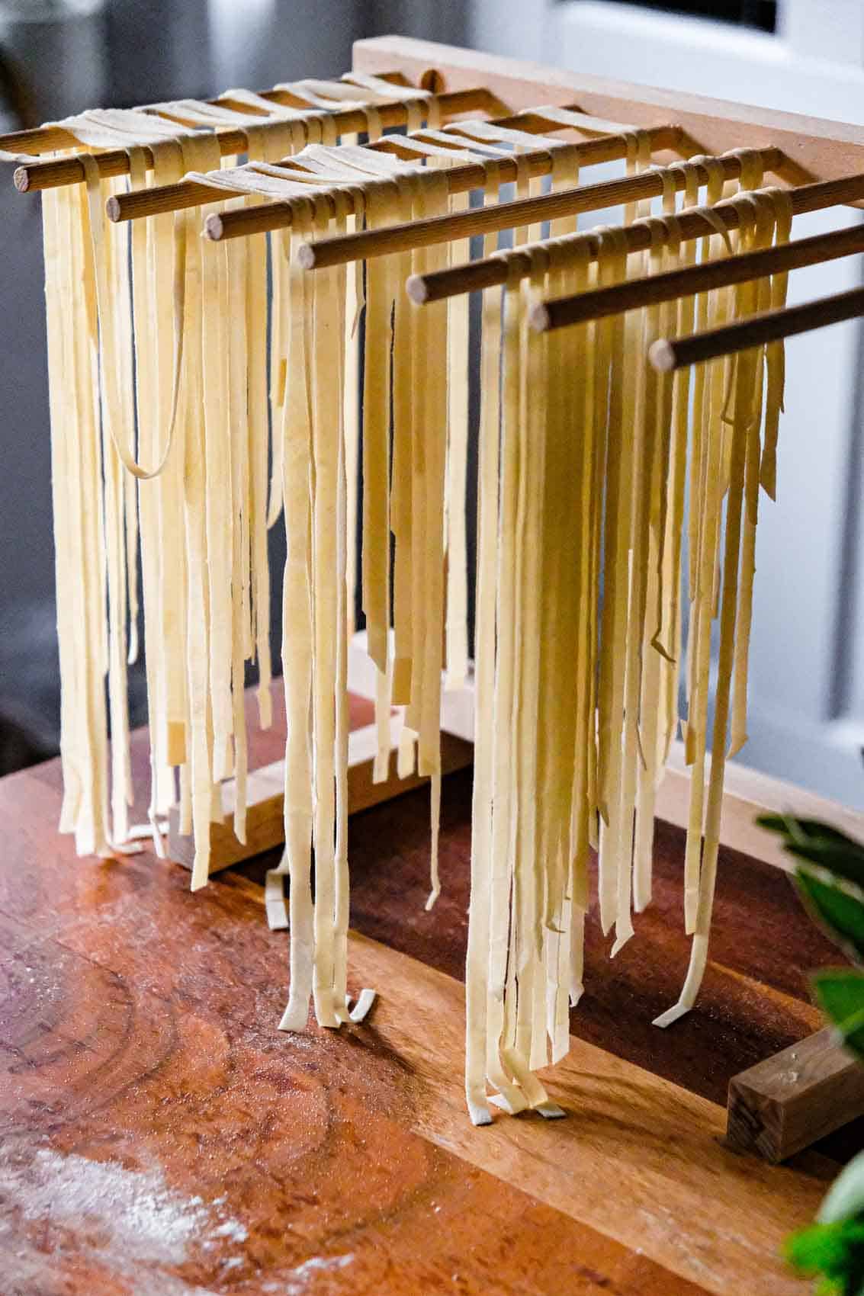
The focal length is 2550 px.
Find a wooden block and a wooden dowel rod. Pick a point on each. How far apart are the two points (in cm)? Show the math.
Wooden block: at (273, 797), depth ≈ 110.4 cm
Wooden dowel rod: at (257, 223), depth ≈ 85.6 cm
Difference in the image plane ≈ 20.8 cm
Depth difference = 110.4 - 85.6 = 24.8 cm
Straight-line distance = √(difference in the image plane² + depth difference²) = √(20.8² + 24.8²) = 32.4 cm
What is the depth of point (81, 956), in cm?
100.9
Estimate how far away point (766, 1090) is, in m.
0.903
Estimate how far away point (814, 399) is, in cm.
116.7
